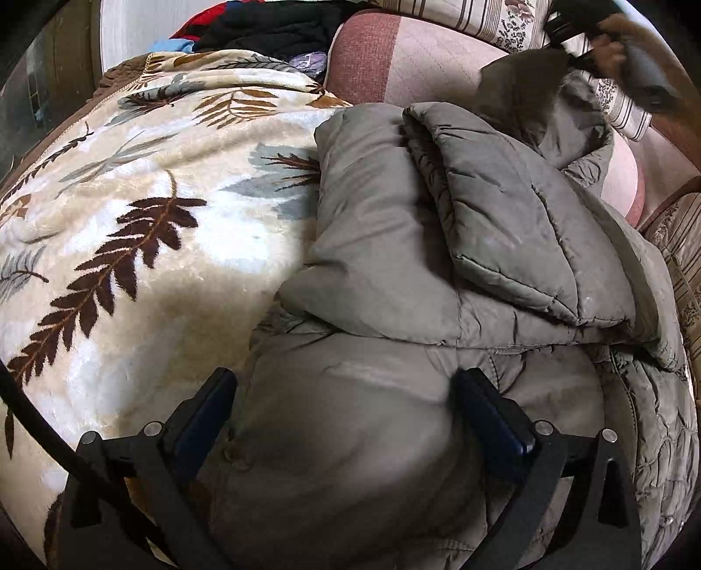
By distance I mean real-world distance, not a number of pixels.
straight-line distance the spot at (395,174) to the spot at (234,156): 15.8 centimeters
the spot at (234,156) observed depth: 19.4 centimeters
sensor-to-spot at (422,179) distance: 10.9 centimeters
the spot at (395,174) range from camera: 11.0 centimeters
depth at the spot at (557,282): 8.4 centimeters
camera range to the spot at (352,268): 9.1 centimeters
